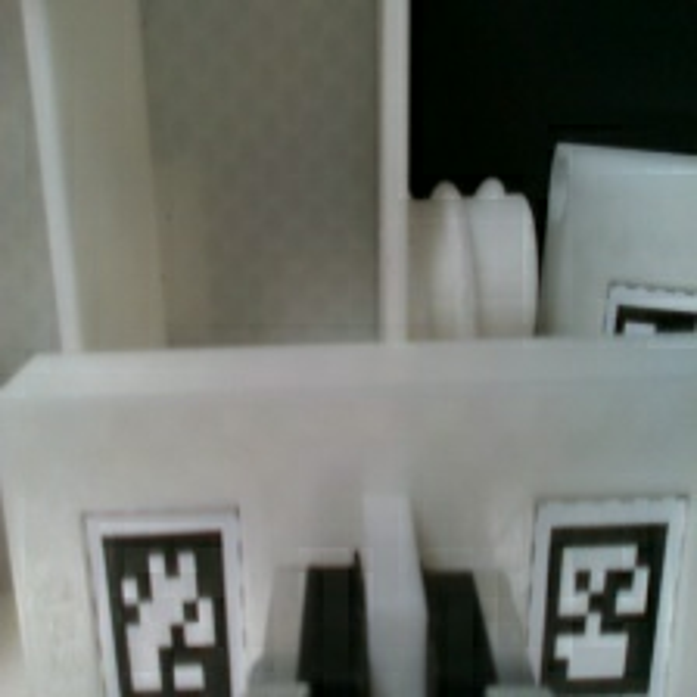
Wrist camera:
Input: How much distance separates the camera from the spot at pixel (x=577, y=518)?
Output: 2.9in
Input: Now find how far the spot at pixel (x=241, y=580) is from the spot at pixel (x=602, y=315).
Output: 3.7in
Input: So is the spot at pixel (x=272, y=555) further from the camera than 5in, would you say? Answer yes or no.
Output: No
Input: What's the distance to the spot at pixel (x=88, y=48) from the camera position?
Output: 3.8in
